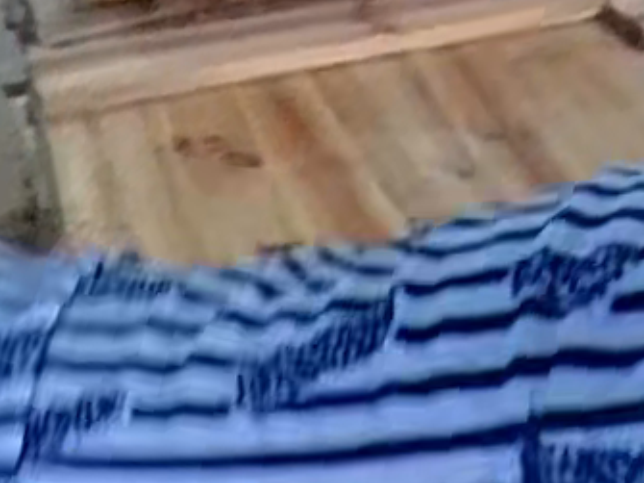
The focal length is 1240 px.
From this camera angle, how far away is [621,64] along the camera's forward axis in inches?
37.67

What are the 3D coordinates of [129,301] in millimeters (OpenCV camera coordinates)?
(-41, 13, 261)

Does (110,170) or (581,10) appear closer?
(110,170)

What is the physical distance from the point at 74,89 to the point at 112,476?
69.2 centimetres

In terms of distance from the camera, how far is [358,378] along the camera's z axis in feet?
0.757

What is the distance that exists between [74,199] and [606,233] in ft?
2.139

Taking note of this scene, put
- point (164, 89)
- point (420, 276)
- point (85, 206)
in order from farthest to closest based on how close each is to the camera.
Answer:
point (164, 89)
point (85, 206)
point (420, 276)

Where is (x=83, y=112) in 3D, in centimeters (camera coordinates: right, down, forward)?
(-17.3, -9.4, 89.1)

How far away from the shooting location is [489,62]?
95.0 centimetres

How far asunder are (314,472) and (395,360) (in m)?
0.025

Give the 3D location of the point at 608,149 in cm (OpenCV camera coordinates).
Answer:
(21.5, -7.0, 95.5)

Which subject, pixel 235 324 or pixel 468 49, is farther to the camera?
pixel 468 49

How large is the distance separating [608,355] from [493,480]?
3.0cm

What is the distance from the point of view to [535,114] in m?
0.940

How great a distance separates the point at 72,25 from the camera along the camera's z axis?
42.07 inches

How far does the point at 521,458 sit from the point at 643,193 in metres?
0.053

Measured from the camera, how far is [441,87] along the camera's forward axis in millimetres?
925

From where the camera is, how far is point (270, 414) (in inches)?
9.20

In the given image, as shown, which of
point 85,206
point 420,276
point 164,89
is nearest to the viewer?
point 420,276

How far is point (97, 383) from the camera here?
0.816 feet

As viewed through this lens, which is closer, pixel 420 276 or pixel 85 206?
pixel 420 276

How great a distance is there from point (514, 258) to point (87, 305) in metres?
0.093

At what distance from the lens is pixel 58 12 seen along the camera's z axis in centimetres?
106.9
